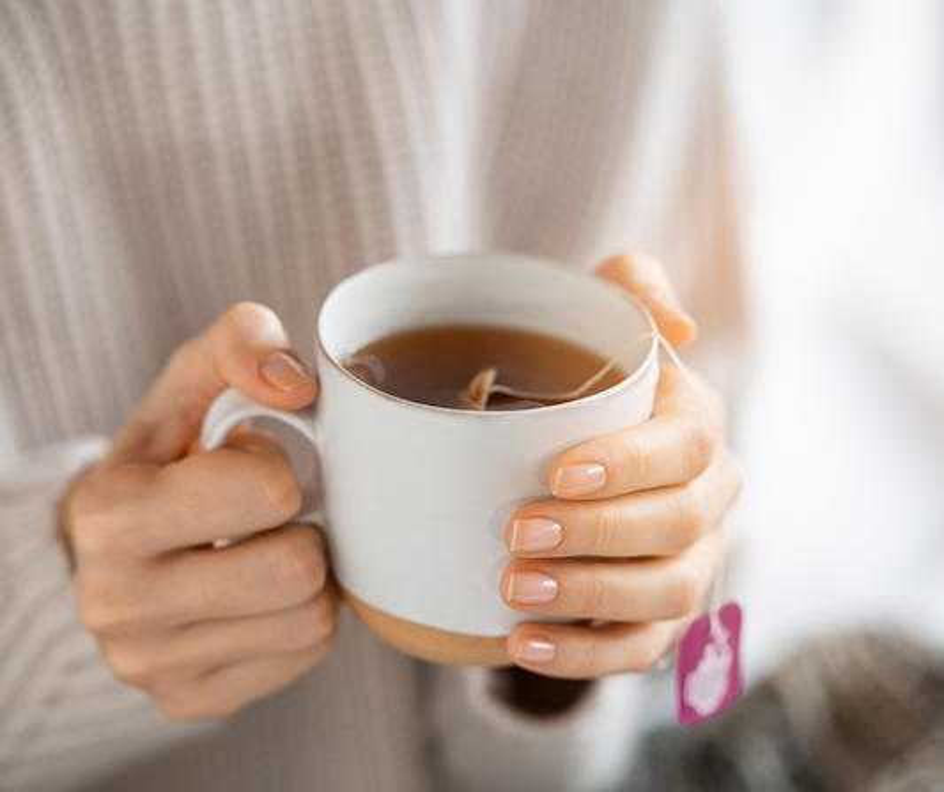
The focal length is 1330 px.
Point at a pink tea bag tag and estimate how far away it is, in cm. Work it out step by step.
Pixel: (709, 665)
Endpoints: (695, 725), (728, 603)
Apparent span = √((728 − 695)² + (725 − 603)²) = 126 px
Real span ≈ 3.5 cm
Depth = focal length × real span / apparent span = 1330 × 3.5 / 126 = 36.9 cm
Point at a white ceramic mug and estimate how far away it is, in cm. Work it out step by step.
Pixel: (447, 456)
Endpoints: (369, 626), (528, 261)
Apparent span = √((528 − 369)² + (626 − 261)²) = 398 px
Real span ≈ 9.5 cm
Depth = focal length × real span / apparent span = 1330 × 9.5 / 398 = 31.7 cm
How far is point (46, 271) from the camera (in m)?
0.453
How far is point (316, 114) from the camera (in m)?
0.468
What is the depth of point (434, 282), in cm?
36.2
